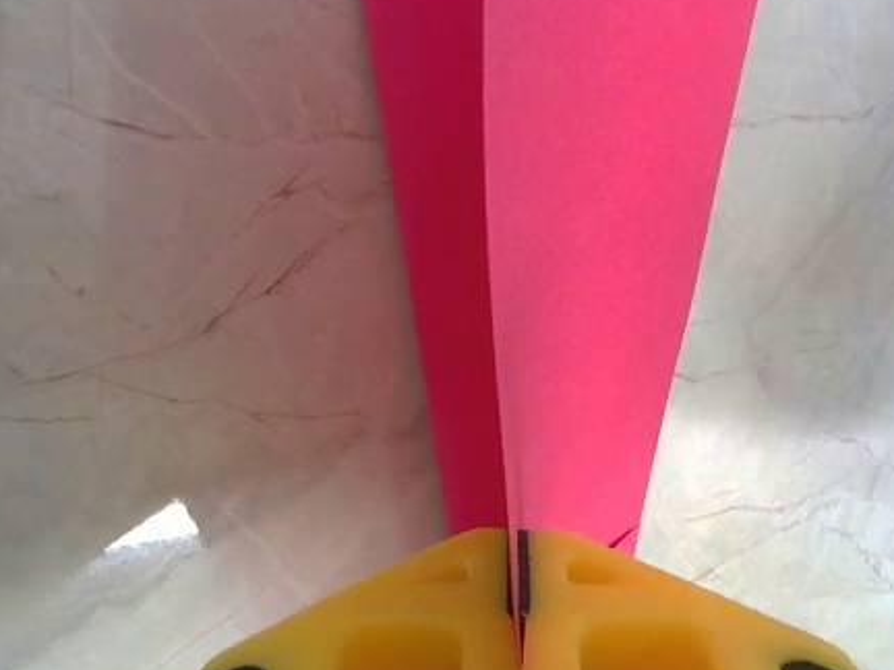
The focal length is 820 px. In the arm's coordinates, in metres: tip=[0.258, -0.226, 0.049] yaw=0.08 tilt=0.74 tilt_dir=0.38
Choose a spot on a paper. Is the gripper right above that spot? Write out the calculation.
Paper: at (559, 23)
Going straight down, the gripper lands at: (370, 472)
Error right in the image: about 0.034 m
Error up in the image: about 0.062 m
Image right, in the arm's axes = (cos(yaw), sin(yaw)) = (cos(0.08), sin(0.08)) = (0.997, 0.080)
Image up, in the arm's axes = (-sin(yaw), cos(yaw)) = (-0.080, 0.997)
Move = error right * image right + error up * image up = 0.034 * (0.997, 0.080) + 0.062 * (-0.080, 0.997) = (0.029, 0.065) m
New position = tip + move = (0.258, -0.226) + (0.029, 0.065) = (0.287, -0.161) m
Distance to move = sqrt(0.029^2 + 0.065^2) = 0.071 m
Lined up (within 0.02 m)? 0.071 >= 0.02, so no
